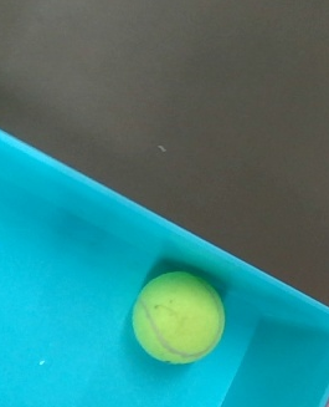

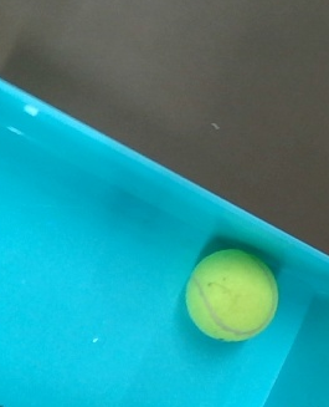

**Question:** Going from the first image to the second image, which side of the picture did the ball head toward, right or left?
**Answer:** Right.

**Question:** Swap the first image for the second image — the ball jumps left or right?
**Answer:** Right.

